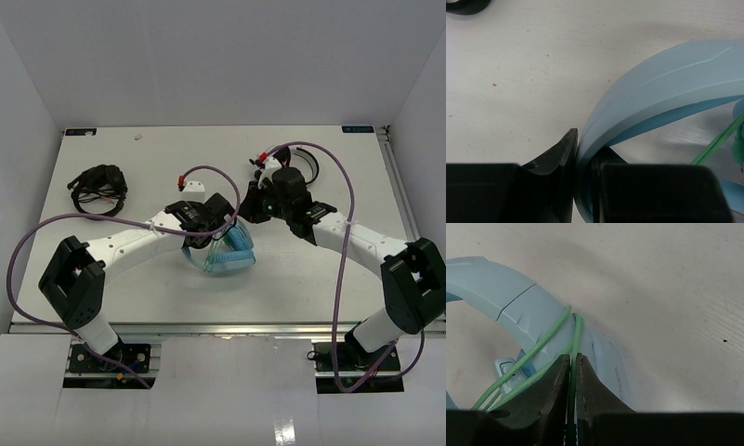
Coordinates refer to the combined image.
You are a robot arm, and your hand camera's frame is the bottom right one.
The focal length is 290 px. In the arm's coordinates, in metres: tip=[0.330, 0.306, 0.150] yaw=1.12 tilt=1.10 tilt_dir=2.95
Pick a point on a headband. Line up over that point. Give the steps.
Headband: at (497, 297)
Spot straight below the gripper: (642, 368)
Error right in the picture ≈ -0.039 m
Error up in the picture ≈ 0.035 m
Picture right, in the arm's axes = (cos(yaw), sin(yaw)) = (cos(1.12), sin(1.12)) = (0.436, 0.900)
Picture up, in the arm's axes = (-sin(yaw), cos(yaw)) = (-0.900, 0.436)
Move = error right × picture right + error up × picture up = -0.039 × (0.436, 0.900) + 0.035 × (-0.900, 0.436) = (-0.049, -0.020) m
New position = tip + move = (0.330, 0.306) + (-0.049, -0.020) = (0.281, 0.286) m
Distance to move = √((-0.049)² + (-0.020)²) = 0.053 m
Lined up before moving (within 0.02 m)? 0.053 ≥ 0.02, so no
